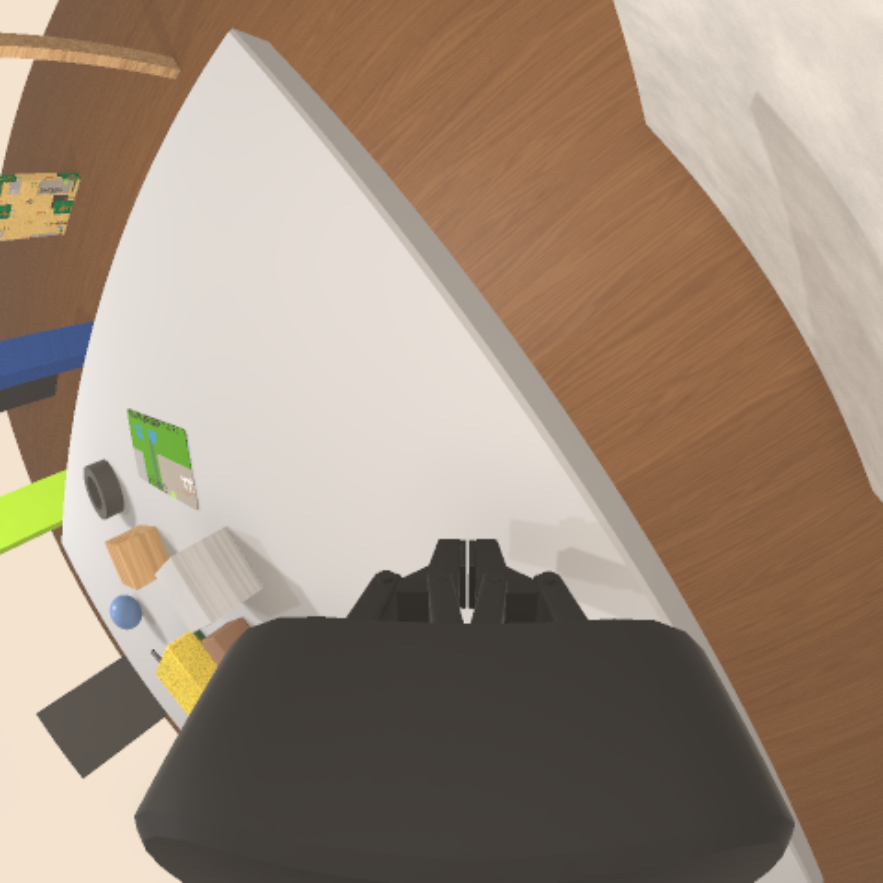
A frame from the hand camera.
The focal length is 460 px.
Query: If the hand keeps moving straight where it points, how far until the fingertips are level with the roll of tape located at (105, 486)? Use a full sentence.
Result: In the gripper's forward direction, the gap from the tips to the roll of tape located at (105, 486) measures 14 centimeters.
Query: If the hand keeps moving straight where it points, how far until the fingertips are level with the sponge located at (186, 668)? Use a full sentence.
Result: In the gripper's forward direction, the gap from the tips to the sponge located at (186, 668) measures 9 centimeters.
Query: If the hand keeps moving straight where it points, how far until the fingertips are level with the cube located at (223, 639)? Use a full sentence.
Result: In the gripper's forward direction, the gap from the tips to the cube located at (223, 639) measures 7 centimeters.
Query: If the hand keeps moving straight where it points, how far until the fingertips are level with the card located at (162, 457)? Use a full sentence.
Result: In the gripper's forward direction, the gap from the tips to the card located at (162, 457) measures 11 centimeters.
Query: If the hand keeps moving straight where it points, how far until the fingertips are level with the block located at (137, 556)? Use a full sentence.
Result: In the gripper's forward direction, the gap from the tips to the block located at (137, 556) measures 11 centimeters.
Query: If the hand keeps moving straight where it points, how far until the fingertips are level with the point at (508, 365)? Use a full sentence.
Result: In the gripper's forward direction, the gap from the tips to the point at (508, 365) measures 2 centimeters.
